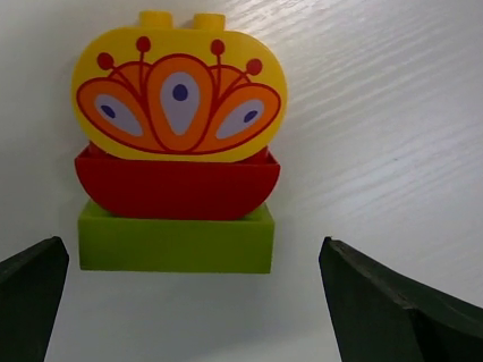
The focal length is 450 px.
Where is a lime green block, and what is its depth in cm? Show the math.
Location: (115, 243)
Edge pixels: (79, 235), (272, 239)
Span in the image = √((272 − 79)² + (239 − 235)²) = 193 px
Real span ≈ 6.2 cm
Distance = focal length × real span / span in the image = 450 × 6.2 / 193 = 14.5 cm
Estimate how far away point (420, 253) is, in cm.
18.2
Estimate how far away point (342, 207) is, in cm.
17.4
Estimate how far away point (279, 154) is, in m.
0.166
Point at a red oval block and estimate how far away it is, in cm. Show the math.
Location: (145, 190)
Edge pixels: (79, 180), (275, 185)
Span in the image = √((275 − 79)² + (185 − 180)²) = 196 px
Real span ≈ 6.1 cm
Distance = focal length × real span / span in the image = 450 × 6.1 / 196 = 14.0 cm
